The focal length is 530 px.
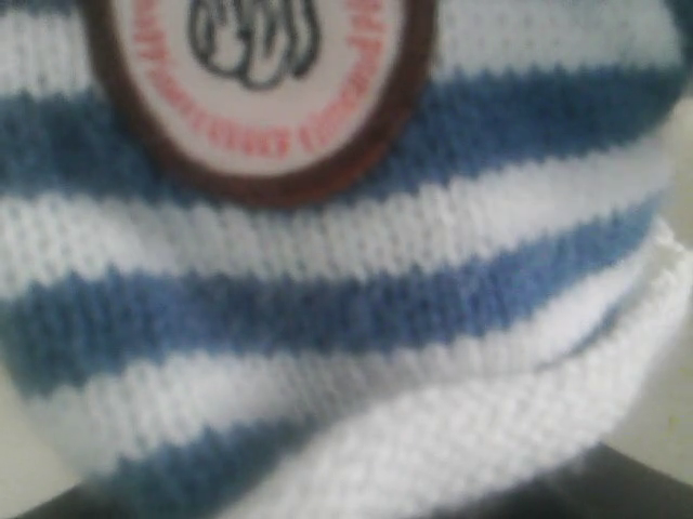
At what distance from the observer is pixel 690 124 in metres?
0.159

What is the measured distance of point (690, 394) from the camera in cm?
16.1

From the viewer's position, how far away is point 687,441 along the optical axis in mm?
162

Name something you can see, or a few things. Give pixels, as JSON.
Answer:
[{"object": "badge", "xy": [255, 77]}]
